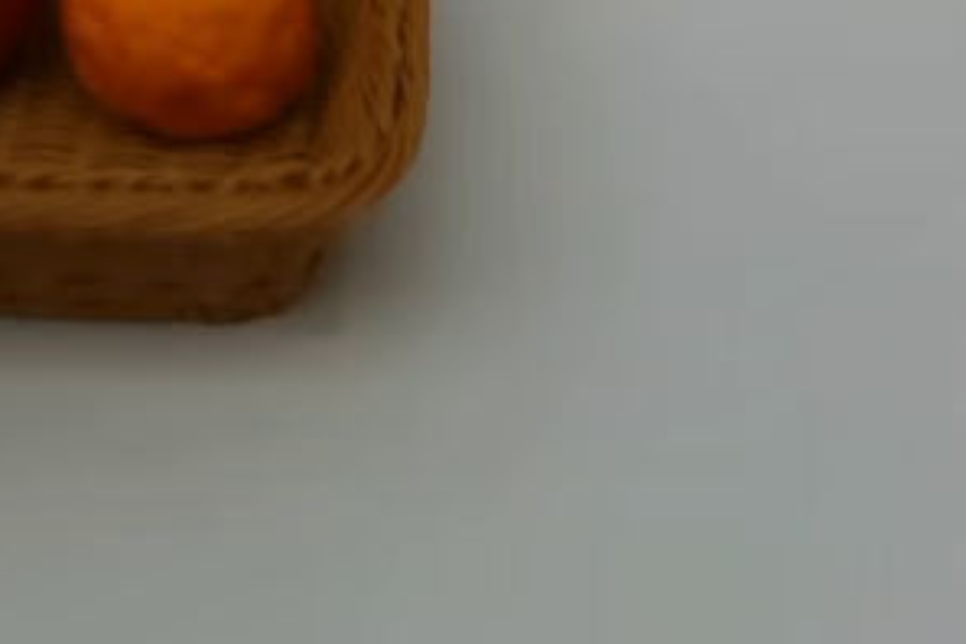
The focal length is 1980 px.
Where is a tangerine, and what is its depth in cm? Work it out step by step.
Location: (187, 1)
Edges: (63, 16), (317, 16)
Size in the image = 317 - 63 = 254 px
Physical size ≈ 7.5 cm
Depth = focal length * physical size / size in the image = 1980 * 7.5 / 254 = 58.5 cm
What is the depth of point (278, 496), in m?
0.521
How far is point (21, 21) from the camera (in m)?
0.611
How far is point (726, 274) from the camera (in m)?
0.581
